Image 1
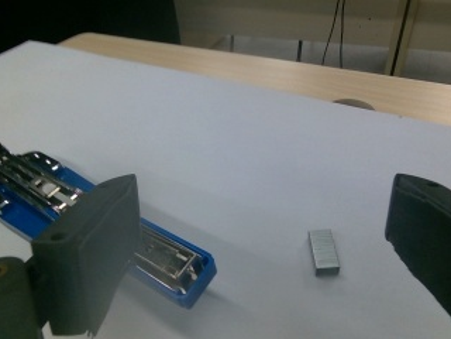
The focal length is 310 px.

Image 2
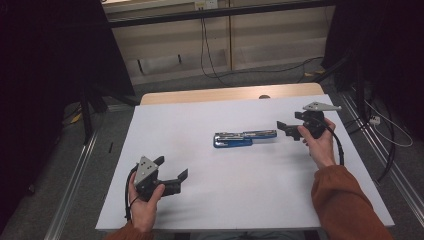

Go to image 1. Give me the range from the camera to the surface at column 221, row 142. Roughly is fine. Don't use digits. Twenty-six centimetres
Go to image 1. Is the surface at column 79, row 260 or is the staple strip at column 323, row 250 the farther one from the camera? The staple strip at column 323, row 250
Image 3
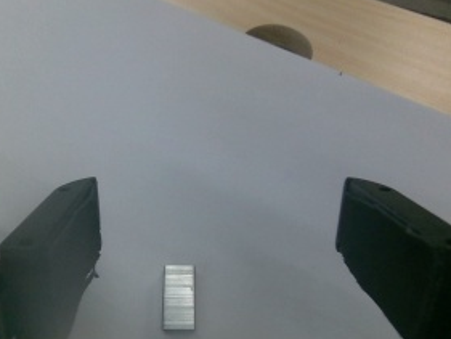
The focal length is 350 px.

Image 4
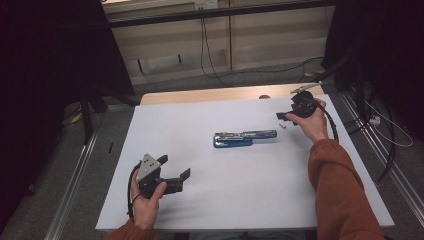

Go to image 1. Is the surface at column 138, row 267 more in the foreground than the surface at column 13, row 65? Yep
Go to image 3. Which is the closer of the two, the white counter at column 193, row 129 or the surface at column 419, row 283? The surface at column 419, row 283
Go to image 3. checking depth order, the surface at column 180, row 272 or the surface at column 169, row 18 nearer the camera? The surface at column 180, row 272
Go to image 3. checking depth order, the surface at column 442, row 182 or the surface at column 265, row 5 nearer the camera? The surface at column 442, row 182
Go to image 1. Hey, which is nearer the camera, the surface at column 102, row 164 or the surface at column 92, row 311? The surface at column 92, row 311
